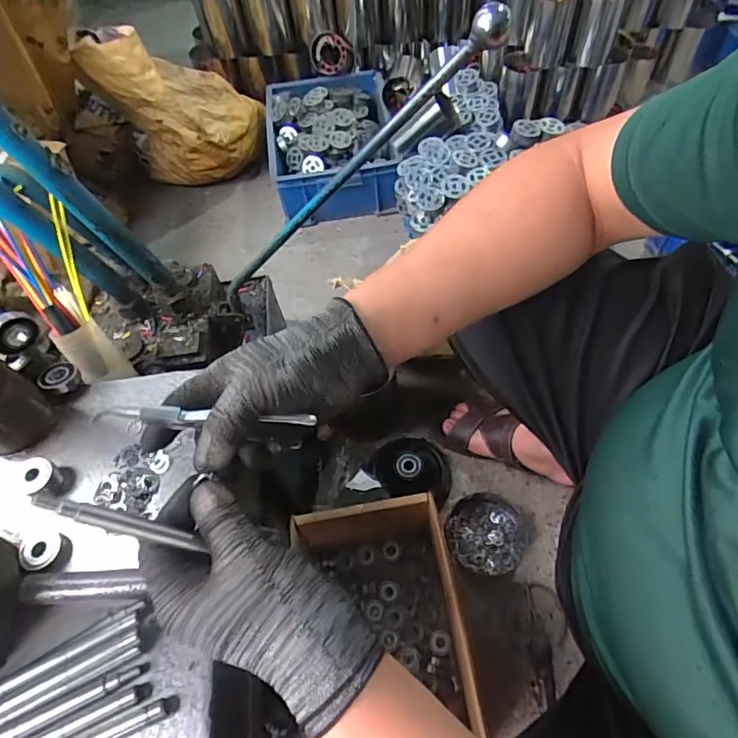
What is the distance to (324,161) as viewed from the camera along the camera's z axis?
1191 mm

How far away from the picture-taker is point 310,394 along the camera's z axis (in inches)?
13.13

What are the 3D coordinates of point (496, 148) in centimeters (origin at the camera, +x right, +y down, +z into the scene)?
(24.7, -42.6, 95.2)

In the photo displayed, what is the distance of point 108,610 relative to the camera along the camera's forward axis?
0.387m

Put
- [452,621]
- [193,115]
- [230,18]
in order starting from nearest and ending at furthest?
[452,621] < [193,115] < [230,18]

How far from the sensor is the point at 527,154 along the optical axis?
399mm

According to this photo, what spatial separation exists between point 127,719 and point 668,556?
14.57 inches

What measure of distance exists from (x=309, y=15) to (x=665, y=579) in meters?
1.673

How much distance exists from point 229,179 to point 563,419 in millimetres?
1153

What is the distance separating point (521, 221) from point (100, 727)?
0.449 metres

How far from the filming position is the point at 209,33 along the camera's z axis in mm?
1469

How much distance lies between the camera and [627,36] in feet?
4.608

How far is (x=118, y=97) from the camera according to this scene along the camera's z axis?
3.581ft

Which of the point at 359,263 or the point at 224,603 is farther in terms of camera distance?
the point at 359,263

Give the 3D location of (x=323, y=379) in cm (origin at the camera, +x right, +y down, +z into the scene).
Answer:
(-3.0, 0.7, 33.5)

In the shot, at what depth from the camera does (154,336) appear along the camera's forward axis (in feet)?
2.059

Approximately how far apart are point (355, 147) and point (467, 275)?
3.218ft

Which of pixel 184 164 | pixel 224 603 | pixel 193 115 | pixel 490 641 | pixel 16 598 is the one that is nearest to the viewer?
pixel 224 603

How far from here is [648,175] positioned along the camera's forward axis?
0.325 m

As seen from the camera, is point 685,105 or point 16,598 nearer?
point 685,105

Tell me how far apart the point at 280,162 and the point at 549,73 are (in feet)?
2.148

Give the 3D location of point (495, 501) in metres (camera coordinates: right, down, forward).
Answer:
(0.213, 0.222, 0.845)

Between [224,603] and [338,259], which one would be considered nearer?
[224,603]
